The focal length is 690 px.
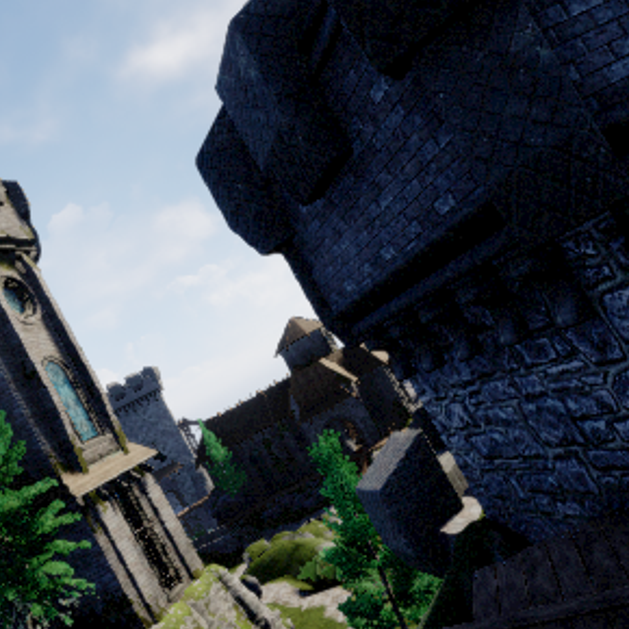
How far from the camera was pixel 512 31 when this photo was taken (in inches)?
207

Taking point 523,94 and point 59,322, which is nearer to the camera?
point 523,94

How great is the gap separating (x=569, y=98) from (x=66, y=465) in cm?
2538

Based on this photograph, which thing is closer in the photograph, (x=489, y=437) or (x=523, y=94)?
(x=523, y=94)

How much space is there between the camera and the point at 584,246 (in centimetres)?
580

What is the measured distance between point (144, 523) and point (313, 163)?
2406cm

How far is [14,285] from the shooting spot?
2958 cm

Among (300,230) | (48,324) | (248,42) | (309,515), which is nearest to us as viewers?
(248,42)

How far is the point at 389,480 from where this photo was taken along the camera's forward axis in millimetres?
11522

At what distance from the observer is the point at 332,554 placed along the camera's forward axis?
58.8 ft

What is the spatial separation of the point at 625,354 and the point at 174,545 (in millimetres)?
27119

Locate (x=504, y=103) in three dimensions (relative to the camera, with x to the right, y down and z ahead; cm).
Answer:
(142, -159, 535)

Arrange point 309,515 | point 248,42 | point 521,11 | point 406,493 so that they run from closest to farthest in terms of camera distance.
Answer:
1. point 521,11
2. point 248,42
3. point 406,493
4. point 309,515

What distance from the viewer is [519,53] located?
525cm

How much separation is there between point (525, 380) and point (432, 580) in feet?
39.2

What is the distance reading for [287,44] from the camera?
7417 mm

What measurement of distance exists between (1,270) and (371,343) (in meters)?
24.1

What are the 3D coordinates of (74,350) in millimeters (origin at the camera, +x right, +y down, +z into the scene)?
(-10612, 1633, 30281)

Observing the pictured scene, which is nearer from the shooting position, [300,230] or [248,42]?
[248,42]

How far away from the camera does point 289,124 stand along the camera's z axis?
7.26m

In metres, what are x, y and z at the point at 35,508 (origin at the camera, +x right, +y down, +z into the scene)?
(-10.58, 7.38, 25.71)

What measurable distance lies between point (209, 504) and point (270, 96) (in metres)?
63.2

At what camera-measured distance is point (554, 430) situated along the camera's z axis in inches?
292
